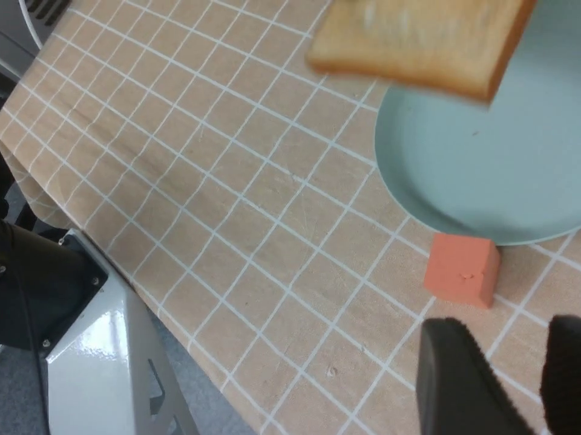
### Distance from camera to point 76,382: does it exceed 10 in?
Yes

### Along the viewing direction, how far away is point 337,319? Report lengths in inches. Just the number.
15.6

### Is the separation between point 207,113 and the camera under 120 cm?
Yes

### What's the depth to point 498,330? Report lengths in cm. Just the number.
34.3

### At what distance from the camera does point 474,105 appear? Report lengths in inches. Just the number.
15.9

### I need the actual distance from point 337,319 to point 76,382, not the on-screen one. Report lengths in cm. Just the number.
26.2

